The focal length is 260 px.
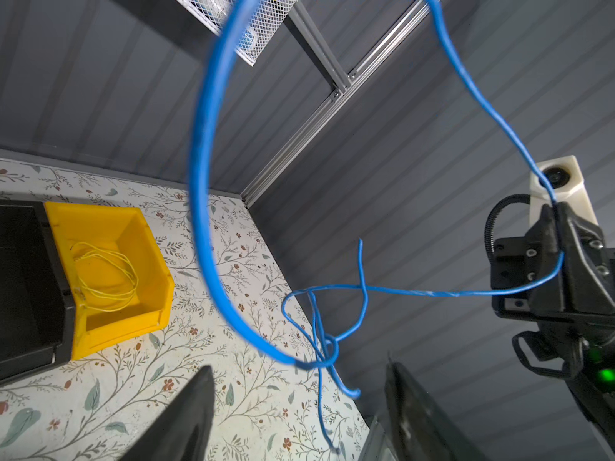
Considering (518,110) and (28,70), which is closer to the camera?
(28,70)

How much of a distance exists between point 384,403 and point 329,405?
0.20 metres

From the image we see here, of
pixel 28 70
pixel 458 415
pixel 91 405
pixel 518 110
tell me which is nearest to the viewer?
pixel 91 405

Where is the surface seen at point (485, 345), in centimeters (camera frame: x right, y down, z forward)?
(39.9, 24.2, 59.2)

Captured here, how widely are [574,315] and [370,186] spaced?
1.812ft

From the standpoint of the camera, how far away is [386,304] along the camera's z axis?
2.282 feet

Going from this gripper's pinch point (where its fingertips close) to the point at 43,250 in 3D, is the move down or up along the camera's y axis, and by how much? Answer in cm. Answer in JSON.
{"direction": "up", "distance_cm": 2.9}

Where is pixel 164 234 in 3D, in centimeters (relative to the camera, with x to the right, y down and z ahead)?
(-29.8, 0.7, 52.9)

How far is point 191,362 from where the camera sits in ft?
1.38

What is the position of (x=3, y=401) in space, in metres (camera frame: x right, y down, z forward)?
(-0.309, 0.162, 0.253)

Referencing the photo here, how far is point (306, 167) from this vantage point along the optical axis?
81.6 centimetres

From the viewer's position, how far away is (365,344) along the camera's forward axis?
721mm

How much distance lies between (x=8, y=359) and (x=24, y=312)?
79 mm

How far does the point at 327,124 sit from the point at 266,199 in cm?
30.2

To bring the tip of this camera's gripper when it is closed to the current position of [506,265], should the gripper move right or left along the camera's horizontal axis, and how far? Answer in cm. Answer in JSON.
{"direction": "right", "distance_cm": 19.1}

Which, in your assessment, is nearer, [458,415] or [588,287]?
[588,287]

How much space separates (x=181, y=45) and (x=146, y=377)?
1.634 feet

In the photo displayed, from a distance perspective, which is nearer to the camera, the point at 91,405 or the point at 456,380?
the point at 91,405

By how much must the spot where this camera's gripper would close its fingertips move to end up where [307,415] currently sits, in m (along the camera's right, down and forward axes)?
(0.003, 0.305, 0.438)

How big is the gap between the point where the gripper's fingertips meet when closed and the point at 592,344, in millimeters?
290

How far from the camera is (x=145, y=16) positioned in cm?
38.1

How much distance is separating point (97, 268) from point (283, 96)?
0.53m

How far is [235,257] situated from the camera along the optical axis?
2.138 feet

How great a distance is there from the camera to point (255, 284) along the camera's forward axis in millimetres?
650

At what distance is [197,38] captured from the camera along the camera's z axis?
44.4cm

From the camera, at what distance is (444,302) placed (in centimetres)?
63.1

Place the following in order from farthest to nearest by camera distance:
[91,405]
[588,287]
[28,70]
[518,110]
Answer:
[518,110], [28,70], [91,405], [588,287]
